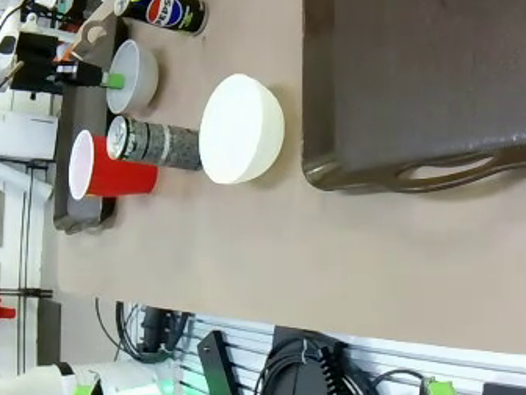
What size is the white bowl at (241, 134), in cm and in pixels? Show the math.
True size ≈ 10.3 cm
Edges: (232, 182), (252, 79)
Size in the image = √((252 - 232)² + (182 - 79)²) = 105 px
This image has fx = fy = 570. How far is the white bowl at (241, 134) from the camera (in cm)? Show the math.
Depth = focal length · true size / size in the image = 570 · 10.3 / 105 = 55.9 cm
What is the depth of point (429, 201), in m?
0.43
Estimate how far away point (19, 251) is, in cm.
399.1
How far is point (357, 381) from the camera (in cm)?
66.1
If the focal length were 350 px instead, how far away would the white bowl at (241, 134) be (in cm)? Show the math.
Depth = focal length · true size / size in the image = 350 · 10.3 / 105 = 34.3 cm
